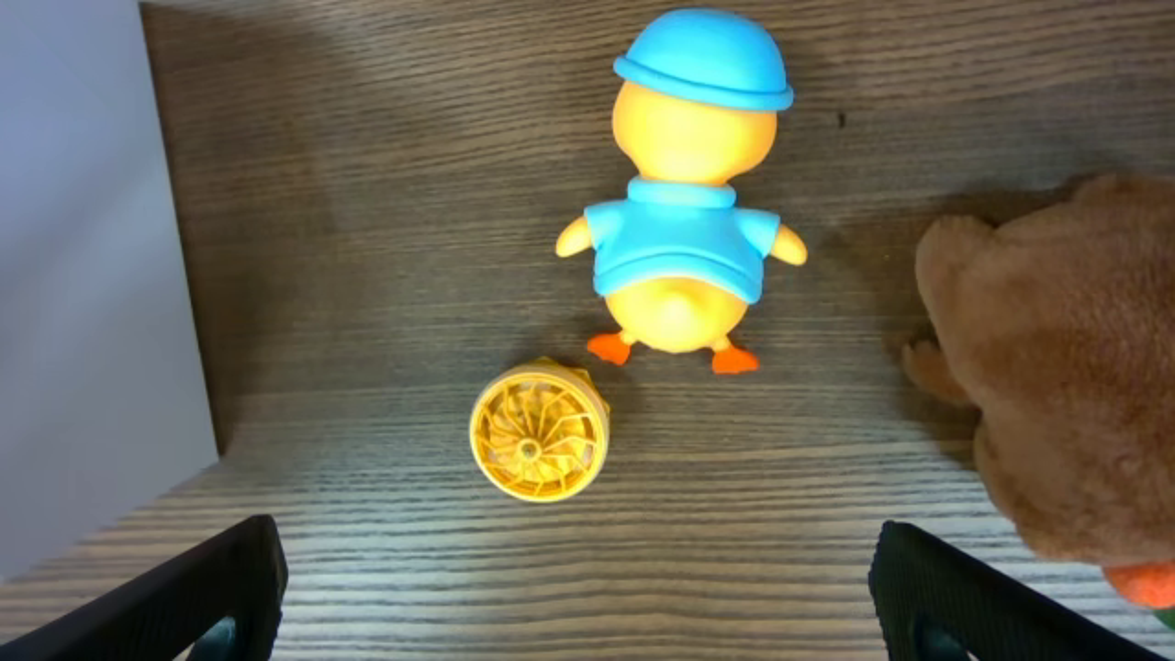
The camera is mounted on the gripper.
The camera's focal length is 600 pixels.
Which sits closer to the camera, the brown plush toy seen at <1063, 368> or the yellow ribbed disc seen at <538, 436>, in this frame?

Should be the brown plush toy.

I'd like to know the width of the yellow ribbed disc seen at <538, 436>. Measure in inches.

Maybe 2.0 inches.

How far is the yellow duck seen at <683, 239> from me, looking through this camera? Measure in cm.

Its depth is about 17.7 centimeters.

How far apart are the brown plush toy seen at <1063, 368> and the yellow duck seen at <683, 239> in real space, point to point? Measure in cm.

Estimated: 10.2 centimeters.

